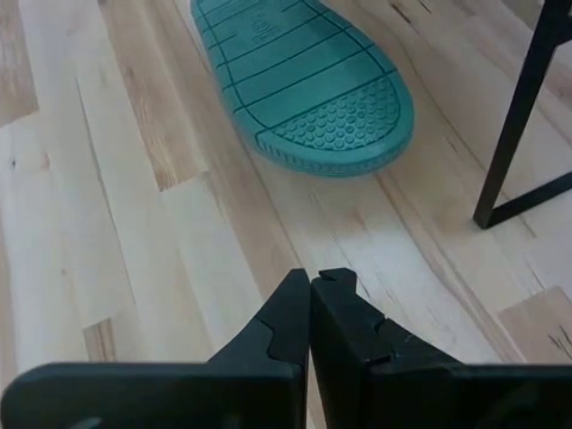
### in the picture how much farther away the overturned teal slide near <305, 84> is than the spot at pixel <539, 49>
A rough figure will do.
9 cm

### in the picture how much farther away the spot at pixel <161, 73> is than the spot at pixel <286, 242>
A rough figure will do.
8 cm

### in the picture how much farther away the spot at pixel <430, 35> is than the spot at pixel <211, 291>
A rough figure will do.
6 cm

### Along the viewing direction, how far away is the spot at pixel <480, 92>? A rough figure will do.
31 cm

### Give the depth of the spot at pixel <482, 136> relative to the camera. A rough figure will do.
30 cm

